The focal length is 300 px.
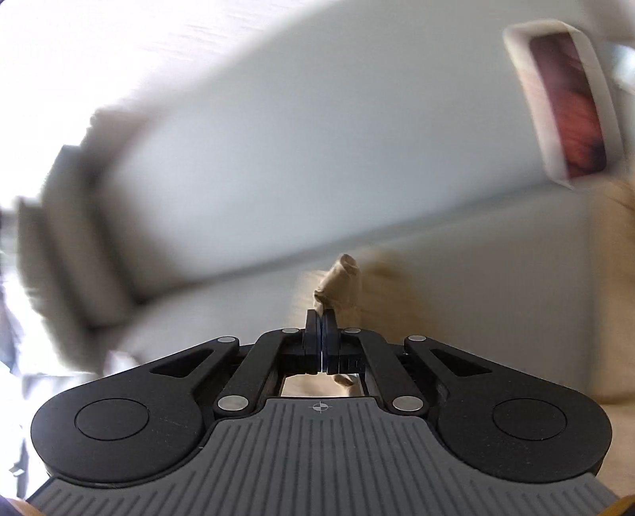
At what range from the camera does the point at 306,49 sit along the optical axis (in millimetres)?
250

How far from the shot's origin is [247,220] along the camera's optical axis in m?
0.37

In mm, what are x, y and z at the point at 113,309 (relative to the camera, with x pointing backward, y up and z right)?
(-516, -121, -465)

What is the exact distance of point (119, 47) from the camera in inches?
13.10

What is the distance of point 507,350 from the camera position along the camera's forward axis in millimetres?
147

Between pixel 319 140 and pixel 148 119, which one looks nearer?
pixel 319 140

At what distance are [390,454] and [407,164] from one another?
26.9 centimetres

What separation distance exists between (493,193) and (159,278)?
559mm

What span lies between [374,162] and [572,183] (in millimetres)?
200

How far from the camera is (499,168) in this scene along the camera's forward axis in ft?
0.78

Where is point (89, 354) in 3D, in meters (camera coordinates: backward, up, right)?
(-0.460, -0.219, -0.516)

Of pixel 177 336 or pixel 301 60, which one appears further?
pixel 177 336

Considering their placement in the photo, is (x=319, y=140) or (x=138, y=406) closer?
(x=138, y=406)

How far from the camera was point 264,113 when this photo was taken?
297 millimetres

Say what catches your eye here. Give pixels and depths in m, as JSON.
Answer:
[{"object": "grey sofa", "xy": [278, 159], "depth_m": 0.317}]

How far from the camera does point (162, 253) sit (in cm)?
46.9

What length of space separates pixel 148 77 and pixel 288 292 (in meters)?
0.47

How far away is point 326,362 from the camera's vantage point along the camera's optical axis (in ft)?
0.31
